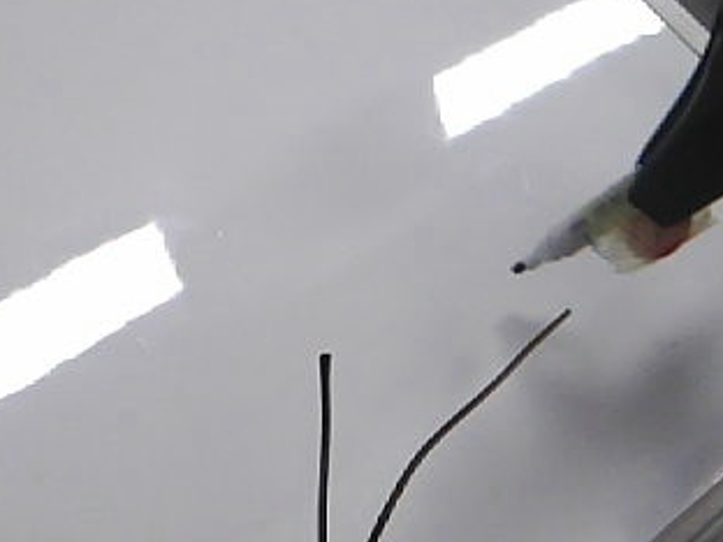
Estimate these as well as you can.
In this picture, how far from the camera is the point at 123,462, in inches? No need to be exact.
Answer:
Approx. 16 in
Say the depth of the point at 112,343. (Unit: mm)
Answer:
Approx. 435 mm
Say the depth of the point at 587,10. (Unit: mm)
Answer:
Approx. 652 mm
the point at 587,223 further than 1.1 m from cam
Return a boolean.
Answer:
False
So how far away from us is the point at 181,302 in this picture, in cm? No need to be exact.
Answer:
Approx. 46 cm
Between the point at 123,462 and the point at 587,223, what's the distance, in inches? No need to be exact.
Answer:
Approx. 8 in
